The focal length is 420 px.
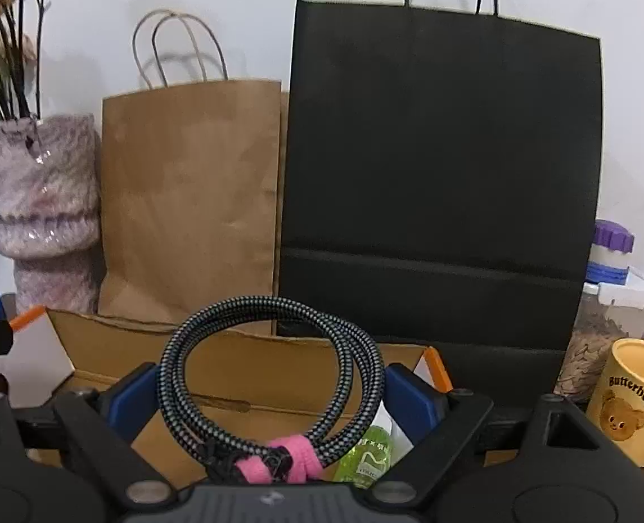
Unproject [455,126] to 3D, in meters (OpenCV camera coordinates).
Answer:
(0.100, -0.099, 0.286)

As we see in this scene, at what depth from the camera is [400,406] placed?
0.121 metres

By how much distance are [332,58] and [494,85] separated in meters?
0.123

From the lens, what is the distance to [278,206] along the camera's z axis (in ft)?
1.228

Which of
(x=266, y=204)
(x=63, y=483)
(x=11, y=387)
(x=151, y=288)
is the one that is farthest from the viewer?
(x=151, y=288)

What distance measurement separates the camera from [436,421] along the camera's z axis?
9.6 centimetres

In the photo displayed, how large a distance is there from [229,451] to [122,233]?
14.17 inches

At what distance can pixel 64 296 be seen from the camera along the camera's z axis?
394 mm

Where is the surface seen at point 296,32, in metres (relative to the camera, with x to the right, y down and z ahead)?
(-0.015, -0.175, 0.286)

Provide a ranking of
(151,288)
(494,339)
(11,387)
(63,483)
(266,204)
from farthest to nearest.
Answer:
(151,288)
(266,204)
(494,339)
(11,387)
(63,483)

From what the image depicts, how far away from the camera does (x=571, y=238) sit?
28.8 cm

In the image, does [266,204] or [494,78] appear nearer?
[494,78]

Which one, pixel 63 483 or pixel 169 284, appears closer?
pixel 63 483

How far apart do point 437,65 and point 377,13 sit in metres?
0.060

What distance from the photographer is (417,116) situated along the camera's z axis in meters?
0.289

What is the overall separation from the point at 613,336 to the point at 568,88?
0.220m

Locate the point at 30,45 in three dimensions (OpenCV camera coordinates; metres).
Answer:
(-0.376, -0.294, 0.399)

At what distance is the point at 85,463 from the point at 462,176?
293 mm

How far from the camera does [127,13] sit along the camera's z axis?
0.387 m

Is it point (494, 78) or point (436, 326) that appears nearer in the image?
point (494, 78)

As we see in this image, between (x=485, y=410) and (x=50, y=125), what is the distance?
0.422 metres

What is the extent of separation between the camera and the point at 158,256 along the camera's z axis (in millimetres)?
387

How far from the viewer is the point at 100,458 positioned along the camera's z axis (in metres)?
0.059
